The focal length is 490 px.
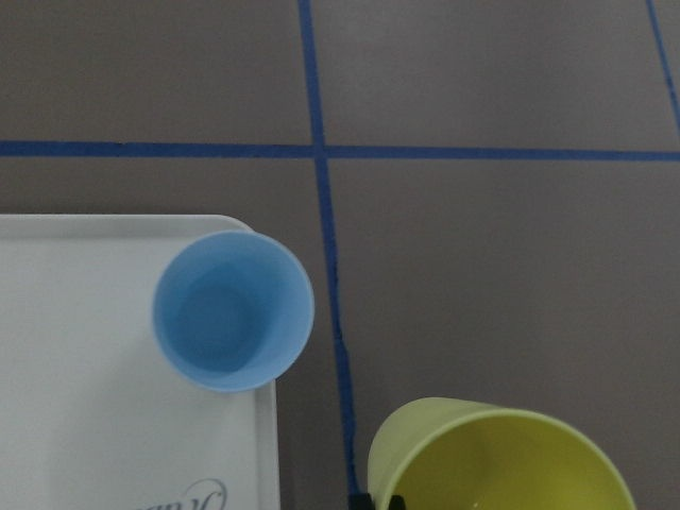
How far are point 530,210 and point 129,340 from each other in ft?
1.06

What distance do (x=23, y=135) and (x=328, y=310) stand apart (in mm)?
217

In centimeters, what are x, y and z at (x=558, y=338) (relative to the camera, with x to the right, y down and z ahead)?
(17.7, 6.5, 40.1)

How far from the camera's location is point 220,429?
0.967 feet

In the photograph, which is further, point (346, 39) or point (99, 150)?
point (346, 39)

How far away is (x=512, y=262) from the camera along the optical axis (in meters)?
0.40

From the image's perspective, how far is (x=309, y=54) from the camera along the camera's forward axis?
37.2 cm

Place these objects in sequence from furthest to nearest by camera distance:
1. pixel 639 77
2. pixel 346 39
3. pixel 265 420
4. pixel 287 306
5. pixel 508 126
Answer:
pixel 639 77, pixel 508 126, pixel 346 39, pixel 265 420, pixel 287 306

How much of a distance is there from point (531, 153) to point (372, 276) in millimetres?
191

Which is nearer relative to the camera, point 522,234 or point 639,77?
point 522,234

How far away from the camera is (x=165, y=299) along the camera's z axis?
235 mm

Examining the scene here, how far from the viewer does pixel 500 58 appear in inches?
17.21

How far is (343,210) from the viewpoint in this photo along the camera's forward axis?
14.05 inches

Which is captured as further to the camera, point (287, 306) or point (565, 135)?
point (565, 135)

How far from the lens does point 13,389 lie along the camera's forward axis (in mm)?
265

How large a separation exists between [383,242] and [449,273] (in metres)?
0.06

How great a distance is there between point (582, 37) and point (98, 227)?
1.530 ft

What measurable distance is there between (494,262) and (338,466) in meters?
0.20

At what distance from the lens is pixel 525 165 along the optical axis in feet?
1.39

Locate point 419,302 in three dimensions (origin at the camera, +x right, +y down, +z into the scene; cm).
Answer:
(5.8, 3.3, 36.4)

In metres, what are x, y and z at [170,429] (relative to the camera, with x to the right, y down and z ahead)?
(-0.098, 0.100, 0.286)

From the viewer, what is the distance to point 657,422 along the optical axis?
41.9cm

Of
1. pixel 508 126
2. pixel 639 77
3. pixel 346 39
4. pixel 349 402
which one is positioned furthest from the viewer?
pixel 639 77
